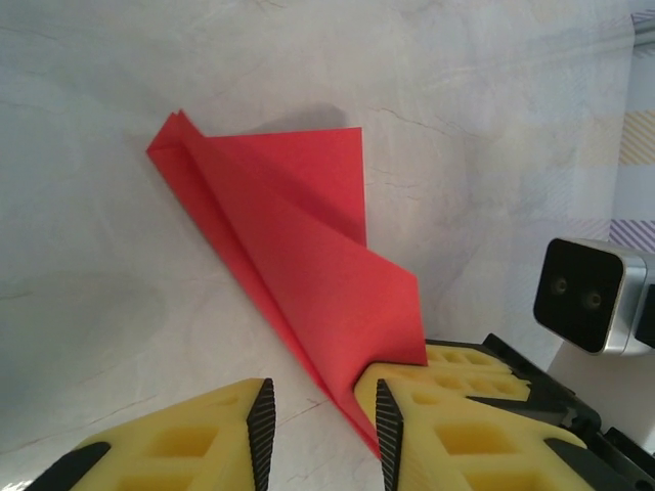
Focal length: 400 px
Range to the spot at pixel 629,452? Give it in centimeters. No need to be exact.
15

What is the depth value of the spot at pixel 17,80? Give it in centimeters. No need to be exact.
8

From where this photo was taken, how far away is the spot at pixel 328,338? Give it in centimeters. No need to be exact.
14

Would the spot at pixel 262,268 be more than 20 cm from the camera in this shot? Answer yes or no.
No.

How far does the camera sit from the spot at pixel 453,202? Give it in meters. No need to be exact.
0.23

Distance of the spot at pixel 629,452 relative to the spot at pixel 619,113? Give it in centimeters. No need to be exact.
57

